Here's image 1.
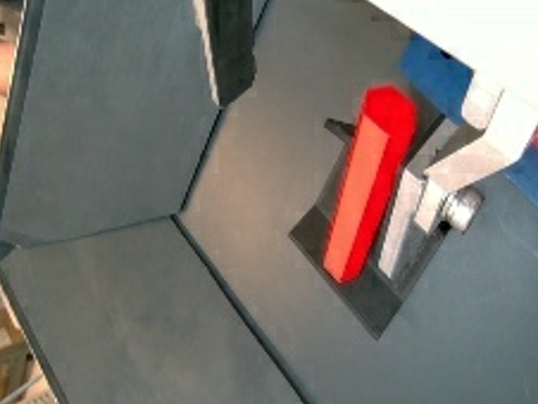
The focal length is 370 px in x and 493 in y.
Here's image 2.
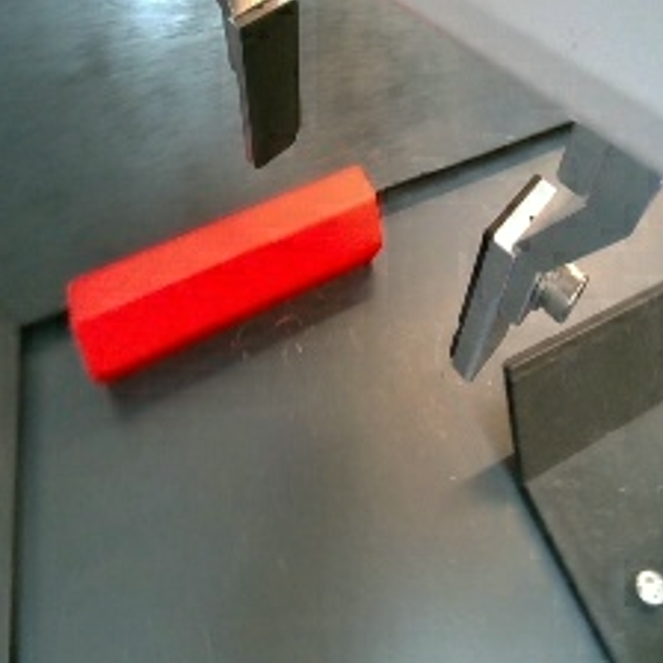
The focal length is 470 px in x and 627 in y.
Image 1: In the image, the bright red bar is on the right.
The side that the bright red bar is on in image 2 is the left.
